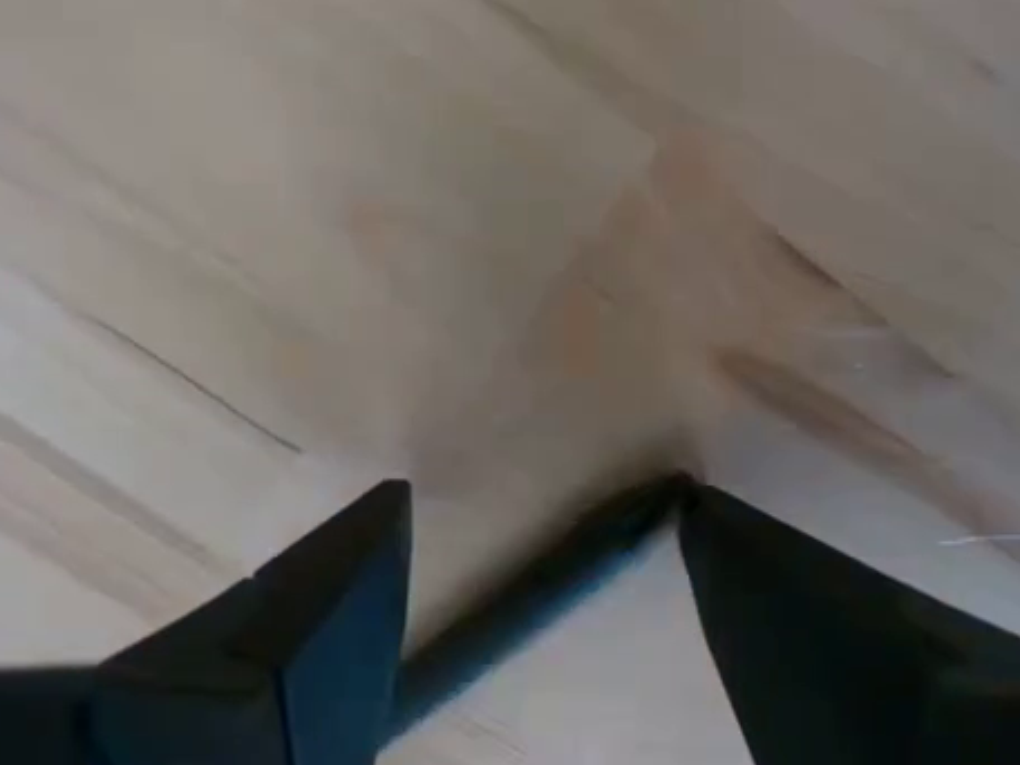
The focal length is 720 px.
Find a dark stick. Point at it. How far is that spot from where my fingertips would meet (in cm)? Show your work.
Where the fingertips would meet: at (558, 505), depth ≈ 10.9 cm
Dark stick: at (526, 622), depth ≈ 11.9 cm
Forward = object depth − fingertip depth = 11.9 − 10.9 = 1.0 cm
Right of the fingertips ≈ -0.4 cm
Down from the fingertips ≈ 2.1 cm
Straight-line distance = √(forward² + right² + down²) = √(1.0² + (-0.4)² + 2.1²) = 2.4 cm
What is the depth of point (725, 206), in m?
0.088
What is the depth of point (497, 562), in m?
0.119
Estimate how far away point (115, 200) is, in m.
0.100
